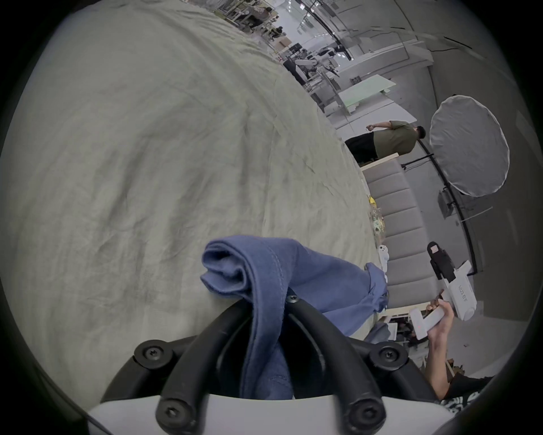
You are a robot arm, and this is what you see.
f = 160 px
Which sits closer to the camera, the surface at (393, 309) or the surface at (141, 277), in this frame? the surface at (141, 277)
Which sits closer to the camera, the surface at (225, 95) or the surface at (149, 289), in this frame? the surface at (149, 289)
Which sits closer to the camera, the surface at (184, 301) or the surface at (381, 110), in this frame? the surface at (184, 301)
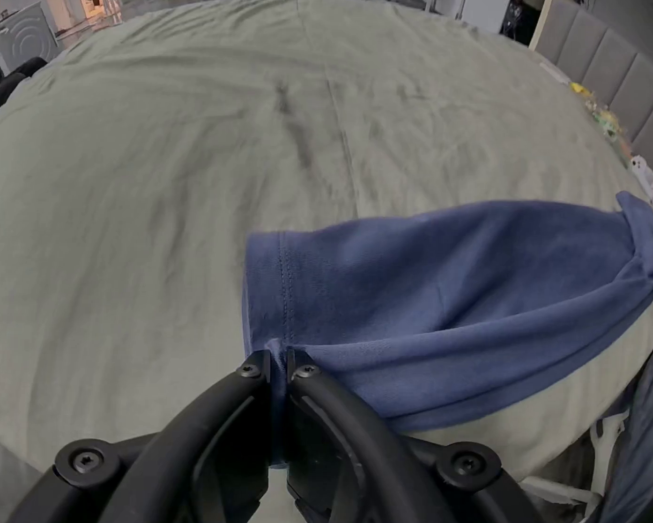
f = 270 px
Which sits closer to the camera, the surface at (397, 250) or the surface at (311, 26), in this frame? the surface at (397, 250)
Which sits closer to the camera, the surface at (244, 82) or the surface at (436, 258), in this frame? the surface at (436, 258)
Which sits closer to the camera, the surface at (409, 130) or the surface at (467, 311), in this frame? the surface at (467, 311)
